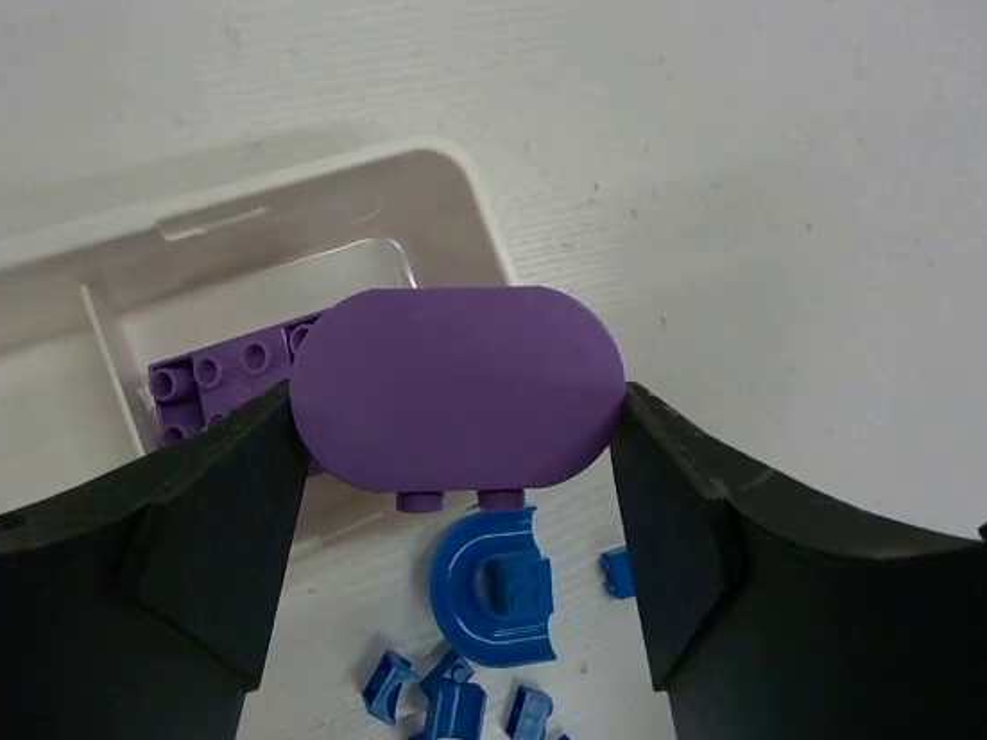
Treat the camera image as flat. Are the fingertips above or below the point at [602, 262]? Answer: below
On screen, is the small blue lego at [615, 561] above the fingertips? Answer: no
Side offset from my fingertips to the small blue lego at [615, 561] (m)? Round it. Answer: 0.05 m right
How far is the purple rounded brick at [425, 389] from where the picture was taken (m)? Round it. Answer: 0.13 m
